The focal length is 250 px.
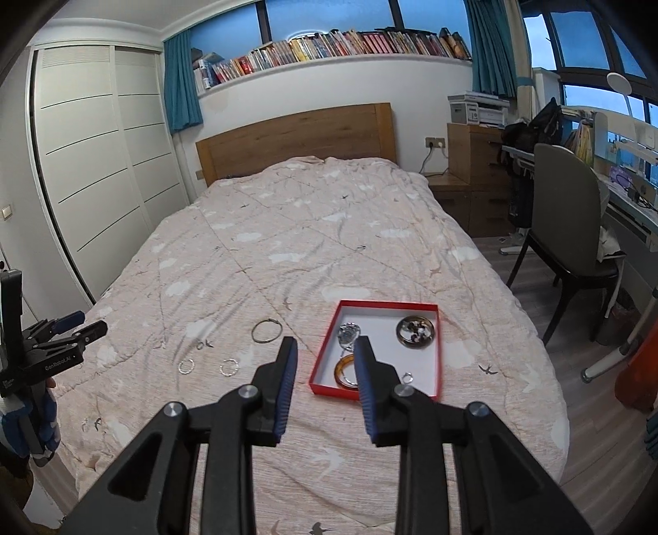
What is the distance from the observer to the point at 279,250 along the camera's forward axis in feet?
2.69

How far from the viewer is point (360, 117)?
5.155 feet

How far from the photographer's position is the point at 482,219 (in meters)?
1.58

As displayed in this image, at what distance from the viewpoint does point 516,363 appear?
1.089 ft

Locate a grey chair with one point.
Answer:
(572,214)

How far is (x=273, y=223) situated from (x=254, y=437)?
103.1cm

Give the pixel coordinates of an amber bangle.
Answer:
[341, 365]

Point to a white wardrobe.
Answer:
(95, 165)

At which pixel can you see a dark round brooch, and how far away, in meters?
[415, 330], 0.460 meters

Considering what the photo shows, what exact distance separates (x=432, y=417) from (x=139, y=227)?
191.3 cm

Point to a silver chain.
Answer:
[348,332]

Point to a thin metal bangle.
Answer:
(266, 330)

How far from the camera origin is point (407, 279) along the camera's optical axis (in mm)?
593

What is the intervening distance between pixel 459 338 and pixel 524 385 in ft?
0.53

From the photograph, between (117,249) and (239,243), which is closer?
(239,243)

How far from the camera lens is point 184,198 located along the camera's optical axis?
197.7 cm

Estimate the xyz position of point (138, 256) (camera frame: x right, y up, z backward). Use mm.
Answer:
(-962, 106, -1038)

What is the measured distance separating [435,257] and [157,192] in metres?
1.96

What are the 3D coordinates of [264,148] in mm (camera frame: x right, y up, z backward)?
(-476, 997, -1738)

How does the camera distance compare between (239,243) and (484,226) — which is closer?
(239,243)

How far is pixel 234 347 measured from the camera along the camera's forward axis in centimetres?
49.7

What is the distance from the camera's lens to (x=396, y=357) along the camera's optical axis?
0.43 m
